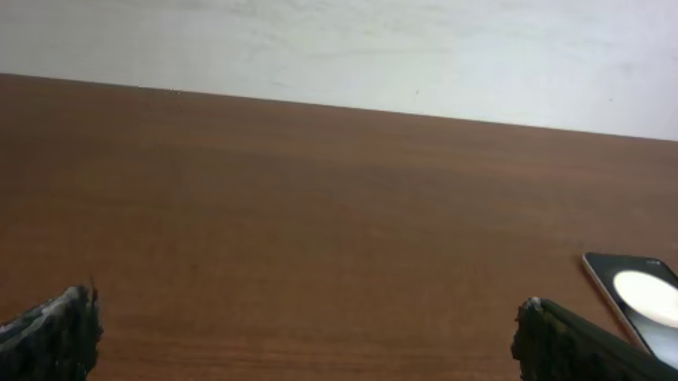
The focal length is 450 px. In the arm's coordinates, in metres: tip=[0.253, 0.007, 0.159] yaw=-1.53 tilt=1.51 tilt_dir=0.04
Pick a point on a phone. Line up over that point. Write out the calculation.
Phone: pixel (671, 326)
Where the gripper would land: below the picture
Error right in the picture ≈ 0.273 m
Error up in the picture ≈ 0.156 m
Picture right, in the arm's axes = (cos(yaw), sin(yaw)) = (cos(-1.53), sin(-1.53)) = (0.041, -0.999)
Picture up, in the arm's axes = (-sin(yaw), cos(yaw)) = (0.999, 0.041)
Move = error right · picture right + error up · picture up = 0.273 · (0.041, -0.999) + 0.156 · (0.999, 0.041) = (0.167, -0.266) m
New position = tip + move = (0.253, 0.007) + (0.167, -0.266) = (0.420, -0.259) m
Distance to move = √(0.167² + (-0.266)²) = 0.314 m
Lined up before the move (within 0.02 m)? 0.314 ≥ 0.02, so no
